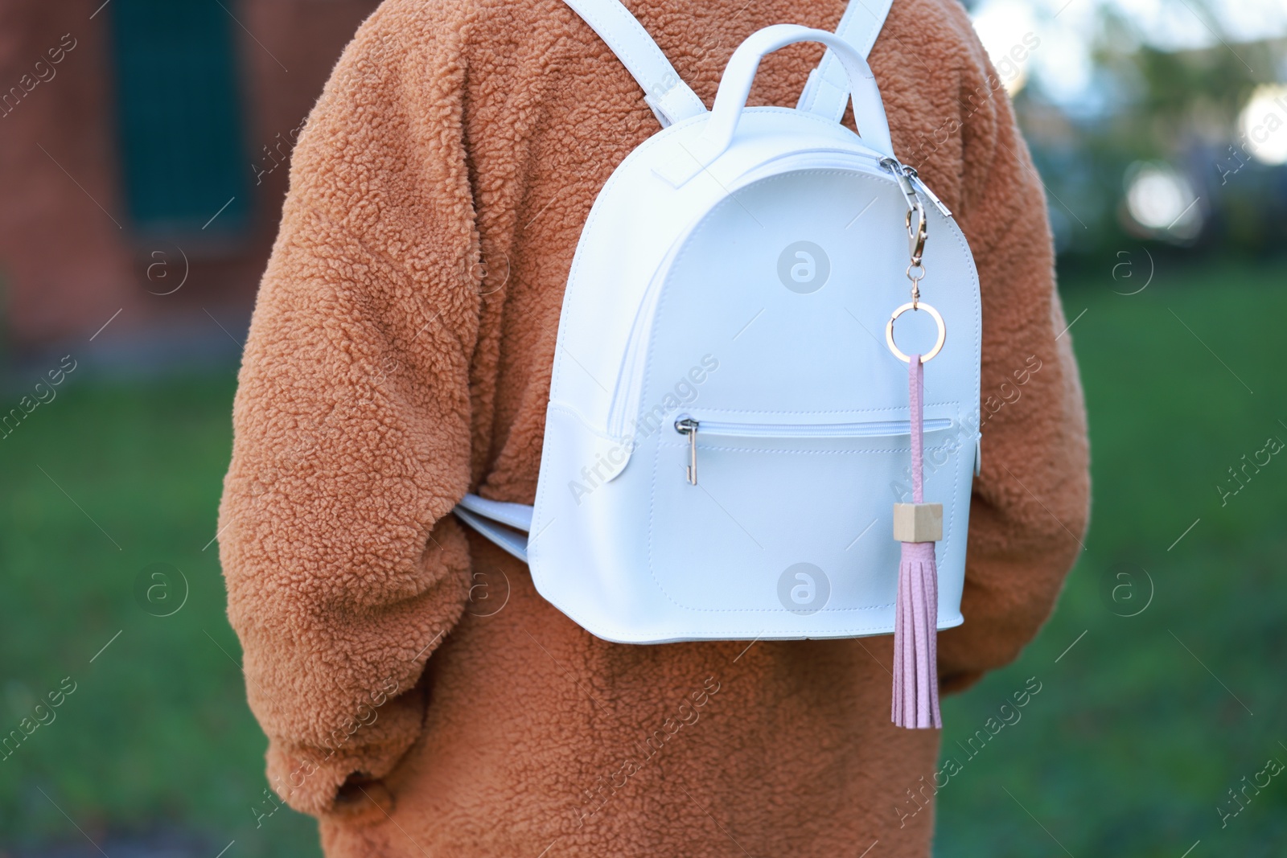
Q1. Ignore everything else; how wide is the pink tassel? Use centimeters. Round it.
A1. 2 centimetres

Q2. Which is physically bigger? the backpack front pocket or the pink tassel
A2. the pink tassel

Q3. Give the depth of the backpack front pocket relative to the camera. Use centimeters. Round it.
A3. 102 centimetres

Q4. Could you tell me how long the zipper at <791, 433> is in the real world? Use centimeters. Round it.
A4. 16 centimetres

